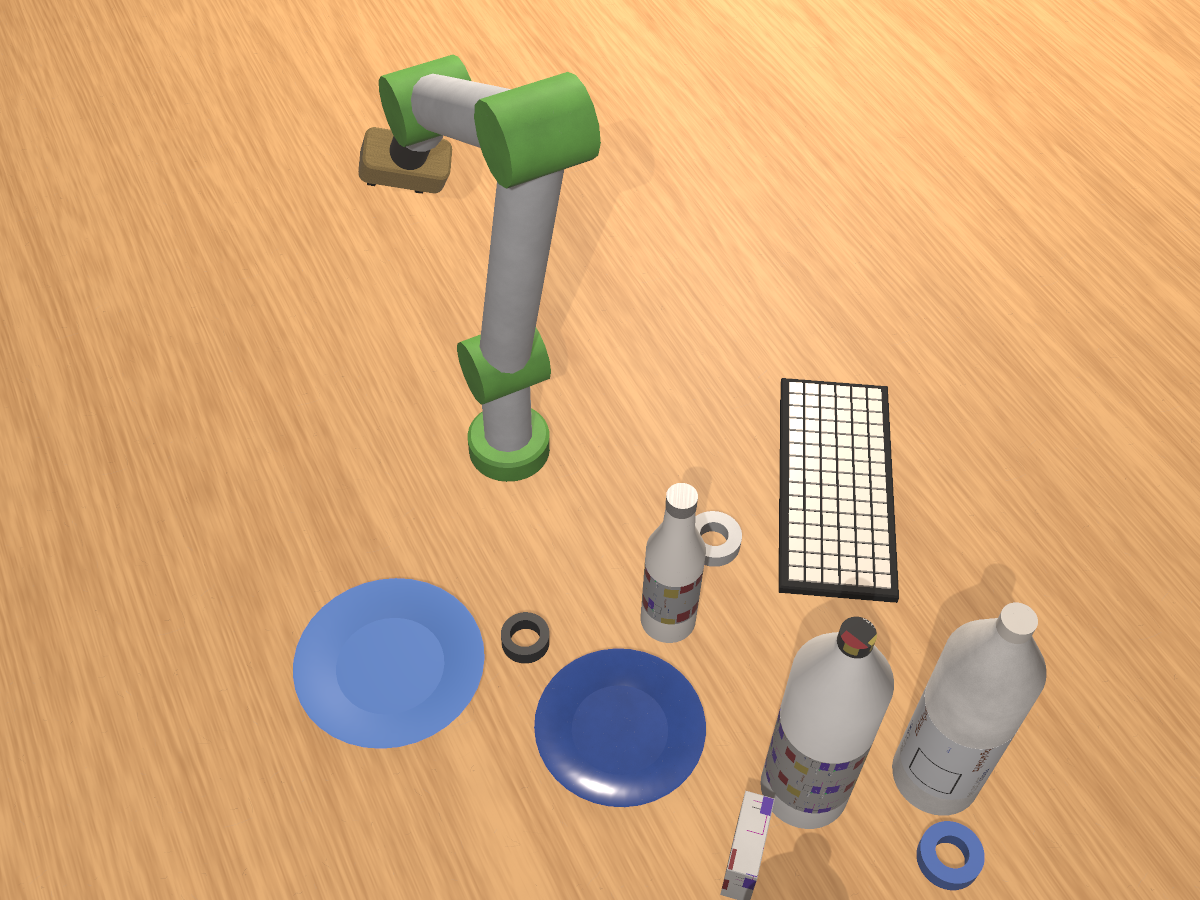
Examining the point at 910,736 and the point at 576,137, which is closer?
the point at 576,137

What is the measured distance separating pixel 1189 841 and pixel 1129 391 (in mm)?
576

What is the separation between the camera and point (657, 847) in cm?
127.9

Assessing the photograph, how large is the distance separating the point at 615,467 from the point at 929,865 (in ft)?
1.84

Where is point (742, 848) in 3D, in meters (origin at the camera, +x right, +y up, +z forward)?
(0.130, -0.364, 1.208)

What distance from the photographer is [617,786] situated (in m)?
1.30

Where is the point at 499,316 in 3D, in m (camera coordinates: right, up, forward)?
(-0.099, 0.131, 1.298)

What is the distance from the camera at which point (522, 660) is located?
139.0cm

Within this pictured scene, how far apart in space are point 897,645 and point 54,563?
3.037 ft

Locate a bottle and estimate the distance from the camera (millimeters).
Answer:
(826,724), 1113 millimeters

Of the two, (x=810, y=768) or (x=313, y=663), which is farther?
(x=313, y=663)

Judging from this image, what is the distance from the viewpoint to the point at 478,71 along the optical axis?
1995mm

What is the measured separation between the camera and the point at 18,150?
73.65 inches

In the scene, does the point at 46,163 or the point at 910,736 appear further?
the point at 46,163

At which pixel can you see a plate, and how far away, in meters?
(620, 727), 1.349 meters

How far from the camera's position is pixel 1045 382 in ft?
5.39

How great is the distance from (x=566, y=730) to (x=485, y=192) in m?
0.82

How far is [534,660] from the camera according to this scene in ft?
4.58

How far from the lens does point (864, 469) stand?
1.53 metres
